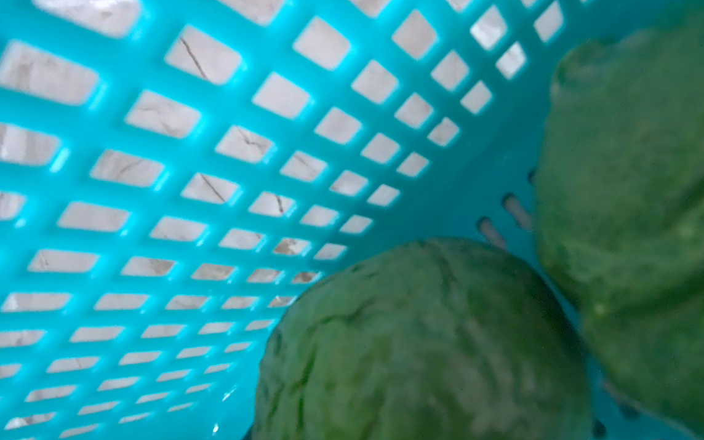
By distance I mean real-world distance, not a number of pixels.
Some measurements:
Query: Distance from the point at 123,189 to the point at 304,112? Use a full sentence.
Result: The real-world distance between the point at 304,112 and the point at 123,189 is approximately 30 mm.
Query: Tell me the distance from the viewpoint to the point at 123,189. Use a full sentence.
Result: From where the picture was taken, the point at 123,189 is about 68 mm away.
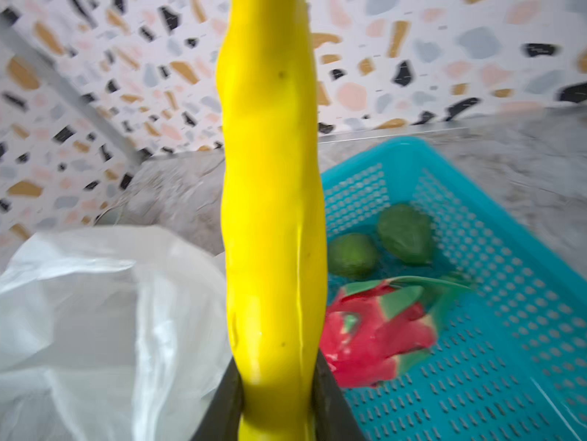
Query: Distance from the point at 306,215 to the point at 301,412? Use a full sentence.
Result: The real-world distance between the point at 301,412 and the point at 306,215 is approximately 53 mm.
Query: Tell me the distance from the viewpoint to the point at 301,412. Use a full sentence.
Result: From where the picture was taken, the point at 301,412 is about 71 mm away.
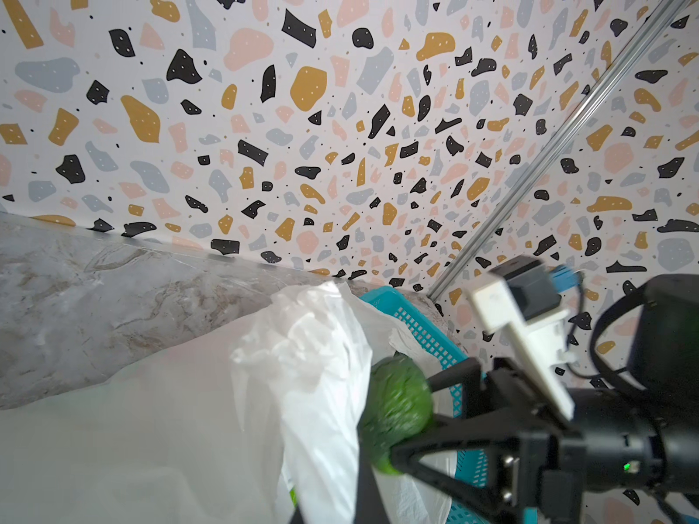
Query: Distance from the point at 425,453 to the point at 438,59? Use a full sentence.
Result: The real-world distance between the point at 438,59 and the point at 425,453 is approximately 589 mm.
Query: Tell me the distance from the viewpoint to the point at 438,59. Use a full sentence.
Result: From where the picture was taken, the point at 438,59 is about 545 mm away.
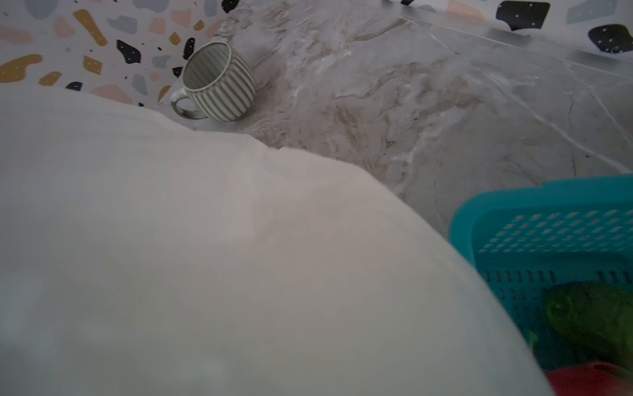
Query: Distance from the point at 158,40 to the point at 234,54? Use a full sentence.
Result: The real-world distance between the point at 234,54 and the point at 158,40 is approximately 271 mm.
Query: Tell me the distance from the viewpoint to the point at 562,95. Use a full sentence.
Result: From where the picture was taken, the point at 562,95 is about 257 mm away.
